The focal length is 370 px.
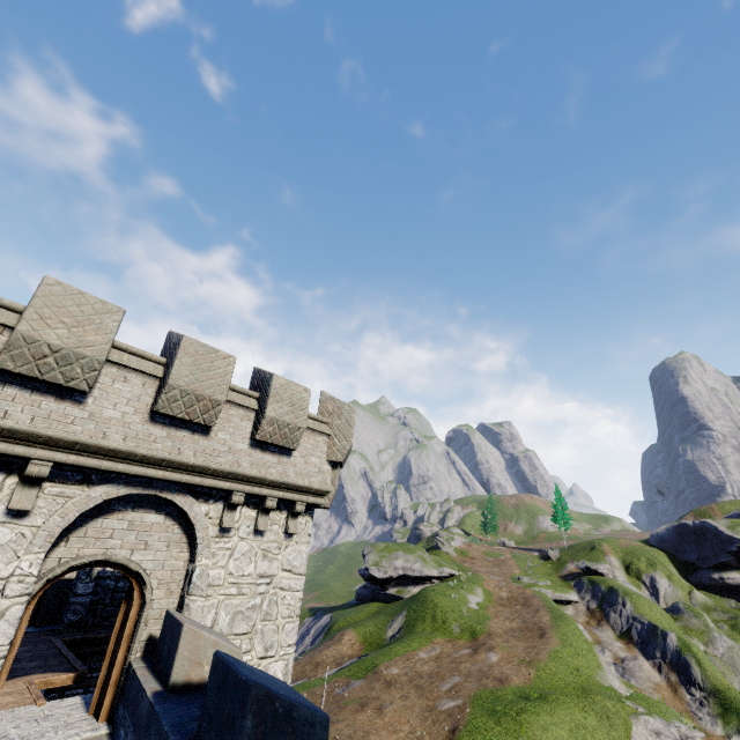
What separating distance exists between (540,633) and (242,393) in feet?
131

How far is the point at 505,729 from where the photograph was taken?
2269 centimetres

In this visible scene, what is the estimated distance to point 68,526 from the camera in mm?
7340

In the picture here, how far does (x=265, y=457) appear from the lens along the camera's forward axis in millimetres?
9930

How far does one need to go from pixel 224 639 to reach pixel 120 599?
31.2ft

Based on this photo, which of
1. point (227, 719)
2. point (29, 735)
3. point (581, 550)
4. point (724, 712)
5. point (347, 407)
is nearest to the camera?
point (227, 719)

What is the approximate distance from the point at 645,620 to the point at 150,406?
52683 millimetres

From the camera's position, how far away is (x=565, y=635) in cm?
3425

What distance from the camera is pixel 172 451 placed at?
8211mm

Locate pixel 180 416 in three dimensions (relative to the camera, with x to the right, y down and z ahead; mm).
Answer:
(-4203, 1041, 8227)

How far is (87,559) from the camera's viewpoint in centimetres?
733

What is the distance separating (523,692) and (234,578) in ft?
92.9

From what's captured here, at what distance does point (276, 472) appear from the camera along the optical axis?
1010 cm

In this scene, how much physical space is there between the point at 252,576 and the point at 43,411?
6072mm

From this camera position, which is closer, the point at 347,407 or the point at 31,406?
the point at 31,406

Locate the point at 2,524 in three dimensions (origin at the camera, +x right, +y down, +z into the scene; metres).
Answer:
(-6.32, 2.66, 6.37)

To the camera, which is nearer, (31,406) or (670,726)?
(31,406)

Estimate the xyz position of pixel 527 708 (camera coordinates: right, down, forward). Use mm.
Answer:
(10257, 21980, 24047)

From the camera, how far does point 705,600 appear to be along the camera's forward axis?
154 ft

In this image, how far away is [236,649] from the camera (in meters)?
6.98

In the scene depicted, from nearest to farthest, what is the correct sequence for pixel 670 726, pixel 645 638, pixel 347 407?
pixel 347 407, pixel 670 726, pixel 645 638

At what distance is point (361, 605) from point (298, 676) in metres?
17.4

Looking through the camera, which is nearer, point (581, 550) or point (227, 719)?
point (227, 719)
